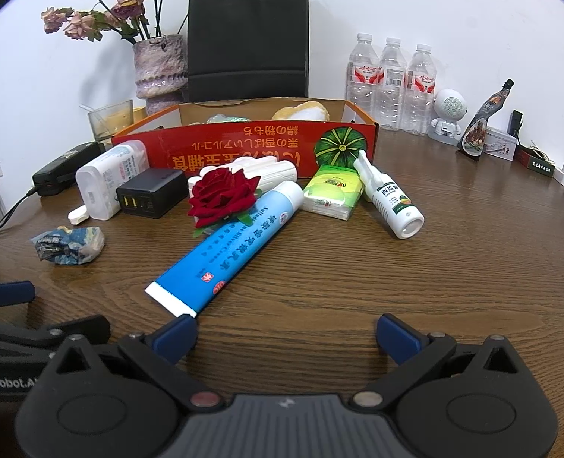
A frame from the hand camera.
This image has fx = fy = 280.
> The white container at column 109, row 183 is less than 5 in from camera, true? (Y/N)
N
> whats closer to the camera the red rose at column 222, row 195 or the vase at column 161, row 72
the red rose
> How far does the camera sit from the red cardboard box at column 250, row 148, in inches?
approx. 11.8 in
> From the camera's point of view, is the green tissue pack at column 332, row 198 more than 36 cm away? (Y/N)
N
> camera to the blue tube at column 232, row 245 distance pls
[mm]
approx. 191 mm
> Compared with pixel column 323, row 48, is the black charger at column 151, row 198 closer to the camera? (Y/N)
Y
